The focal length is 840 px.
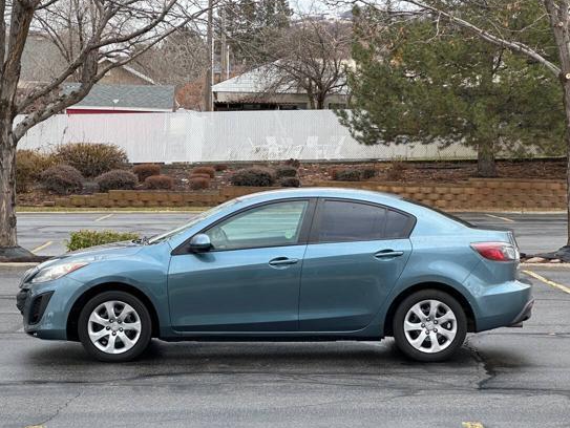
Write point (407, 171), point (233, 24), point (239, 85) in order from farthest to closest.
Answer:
point (239, 85)
point (407, 171)
point (233, 24)

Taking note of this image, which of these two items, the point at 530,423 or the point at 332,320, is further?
the point at 332,320

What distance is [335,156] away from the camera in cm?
3487

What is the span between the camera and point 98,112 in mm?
42806

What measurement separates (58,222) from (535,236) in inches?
495

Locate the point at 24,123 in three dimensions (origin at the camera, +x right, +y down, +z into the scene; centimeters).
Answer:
(-450, -157, 1456)

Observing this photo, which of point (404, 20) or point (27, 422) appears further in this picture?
point (404, 20)

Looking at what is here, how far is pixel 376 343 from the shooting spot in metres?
8.28

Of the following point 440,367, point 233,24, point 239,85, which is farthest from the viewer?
point 239,85

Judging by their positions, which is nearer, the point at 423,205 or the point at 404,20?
the point at 423,205

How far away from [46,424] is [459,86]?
2193 cm

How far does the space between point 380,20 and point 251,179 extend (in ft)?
46.3

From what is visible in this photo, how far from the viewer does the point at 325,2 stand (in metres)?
14.1

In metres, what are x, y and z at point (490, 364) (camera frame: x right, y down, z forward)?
(1.83, 1.34, 7.50)

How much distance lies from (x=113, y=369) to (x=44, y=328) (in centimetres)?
73

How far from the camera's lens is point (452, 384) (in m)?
6.80

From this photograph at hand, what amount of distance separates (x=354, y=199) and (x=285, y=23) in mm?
12786

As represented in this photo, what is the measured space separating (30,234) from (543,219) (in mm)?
14010

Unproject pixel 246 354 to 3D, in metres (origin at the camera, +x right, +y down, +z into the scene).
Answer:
(-0.36, 1.31, 7.88)

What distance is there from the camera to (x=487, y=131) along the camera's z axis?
24.8 metres

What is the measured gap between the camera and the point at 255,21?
1570cm

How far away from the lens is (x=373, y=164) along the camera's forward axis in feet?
110

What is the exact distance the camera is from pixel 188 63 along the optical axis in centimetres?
1713
